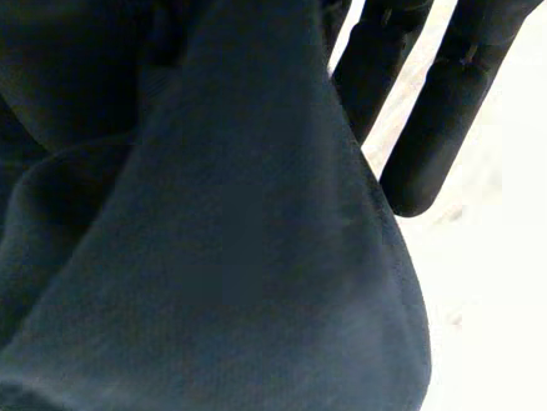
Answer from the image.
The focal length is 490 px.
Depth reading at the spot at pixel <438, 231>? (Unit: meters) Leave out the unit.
0.574
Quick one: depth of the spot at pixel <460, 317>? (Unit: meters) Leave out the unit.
0.559
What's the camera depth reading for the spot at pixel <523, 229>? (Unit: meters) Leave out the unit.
0.544
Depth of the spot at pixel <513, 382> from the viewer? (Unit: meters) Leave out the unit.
0.535
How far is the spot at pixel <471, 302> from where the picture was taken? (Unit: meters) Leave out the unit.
0.556
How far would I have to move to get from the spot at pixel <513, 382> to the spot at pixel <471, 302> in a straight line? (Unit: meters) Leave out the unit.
0.092
